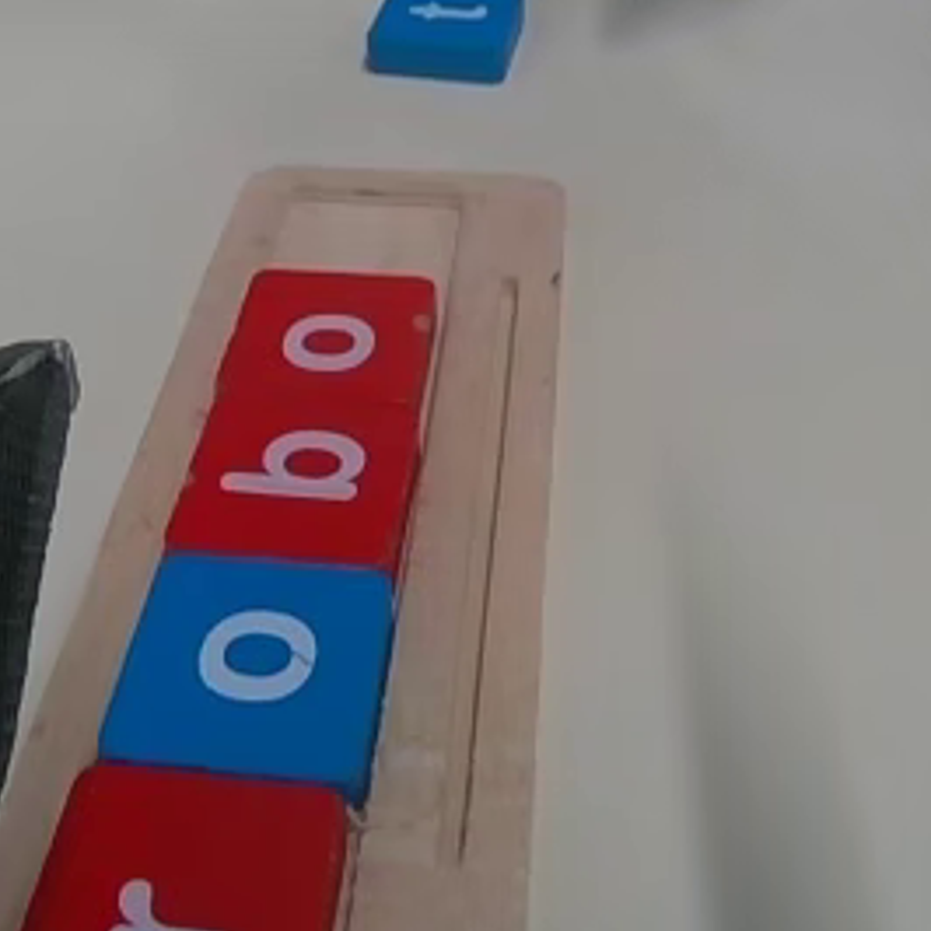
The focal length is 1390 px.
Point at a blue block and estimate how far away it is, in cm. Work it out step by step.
Location: (260, 656)
Edge pixels: (130, 646), (382, 690)
Size in pixels = √((382 - 130)² + (690 - 646)²) = 256 px
Physical size ≈ 2.8 cm
Distance = focal length × physical size / size in pixels = 1390 × 2.8 / 256 = 15.2 cm
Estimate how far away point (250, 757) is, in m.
0.140
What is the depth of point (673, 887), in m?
0.152
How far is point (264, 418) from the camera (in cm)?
18.3
